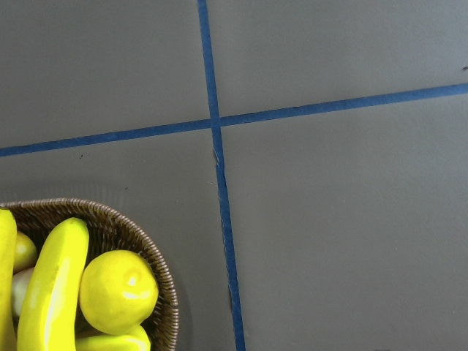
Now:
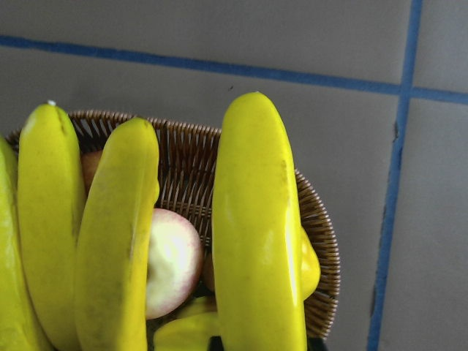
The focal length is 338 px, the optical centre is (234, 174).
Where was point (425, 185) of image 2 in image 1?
[250, 195]
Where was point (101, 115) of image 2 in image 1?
out of view
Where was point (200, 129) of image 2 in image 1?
[47, 203]
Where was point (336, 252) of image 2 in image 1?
[167, 272]
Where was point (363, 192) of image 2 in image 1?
[201, 213]
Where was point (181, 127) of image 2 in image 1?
[34, 205]
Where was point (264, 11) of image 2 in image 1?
[92, 91]
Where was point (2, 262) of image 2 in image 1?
out of view
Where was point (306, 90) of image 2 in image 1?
[138, 143]
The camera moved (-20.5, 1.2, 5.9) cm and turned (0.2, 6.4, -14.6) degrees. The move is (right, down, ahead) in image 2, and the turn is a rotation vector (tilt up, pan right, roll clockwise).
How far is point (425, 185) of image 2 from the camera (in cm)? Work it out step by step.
Same point in image 1: (250, 195)
Lens distortion: small
Corrected for the turn = (250, 195) rotated by (-0.2, -6.4, 14.6) degrees = (207, 195)
Shift in x = 207 - 425 = -218 px
Pixels from centre = 207 - 234 = -27 px
Depth = (focal length * move right - pixels from centre * move ahead) / shift = (338 * (-20.5) - (-27) * 5.9) / (-218) = (-6929 - (-159.3)) / (-218) = -6769.7 / (-218) = 31.1 cm
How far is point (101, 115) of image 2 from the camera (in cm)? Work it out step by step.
Same point in image 1: out of view, so can't triangulate
Depth: about 26.5 cm
